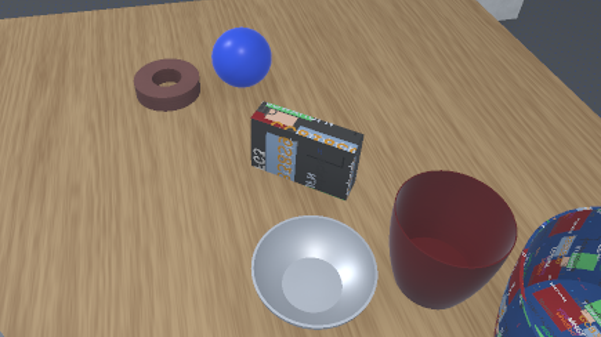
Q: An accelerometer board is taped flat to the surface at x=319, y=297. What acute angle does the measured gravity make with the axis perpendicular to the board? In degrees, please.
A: 0
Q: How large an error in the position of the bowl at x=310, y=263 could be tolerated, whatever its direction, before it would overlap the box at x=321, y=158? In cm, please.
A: 4.4
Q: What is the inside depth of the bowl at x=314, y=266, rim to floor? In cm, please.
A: 2.5
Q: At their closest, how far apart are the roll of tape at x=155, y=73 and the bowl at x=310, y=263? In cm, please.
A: 19.9
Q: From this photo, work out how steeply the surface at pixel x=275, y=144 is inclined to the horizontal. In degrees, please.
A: 90
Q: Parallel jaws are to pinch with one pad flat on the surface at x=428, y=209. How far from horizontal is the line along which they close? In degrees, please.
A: 10
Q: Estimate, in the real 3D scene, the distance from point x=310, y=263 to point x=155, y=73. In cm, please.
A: 28.1
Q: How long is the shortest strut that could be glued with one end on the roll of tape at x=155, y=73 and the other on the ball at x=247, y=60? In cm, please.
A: 1.8
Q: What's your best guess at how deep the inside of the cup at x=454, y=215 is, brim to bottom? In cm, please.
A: 7.1
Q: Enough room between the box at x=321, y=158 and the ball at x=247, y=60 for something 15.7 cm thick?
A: No.
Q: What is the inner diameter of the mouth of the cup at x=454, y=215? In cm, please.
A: 8.3
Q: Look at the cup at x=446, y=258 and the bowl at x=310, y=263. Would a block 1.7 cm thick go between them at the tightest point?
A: No.
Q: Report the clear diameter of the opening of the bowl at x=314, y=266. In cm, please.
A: 9.1
